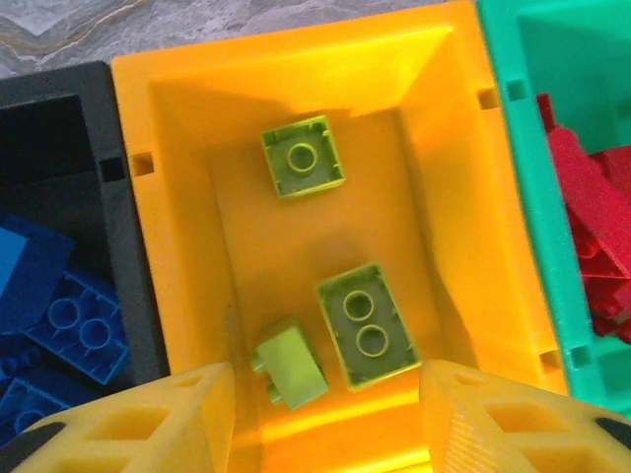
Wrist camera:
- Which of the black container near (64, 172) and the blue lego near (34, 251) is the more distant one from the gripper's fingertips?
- The black container
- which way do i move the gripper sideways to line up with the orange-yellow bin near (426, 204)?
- Right
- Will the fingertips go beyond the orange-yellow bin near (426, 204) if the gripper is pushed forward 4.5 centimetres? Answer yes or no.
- No
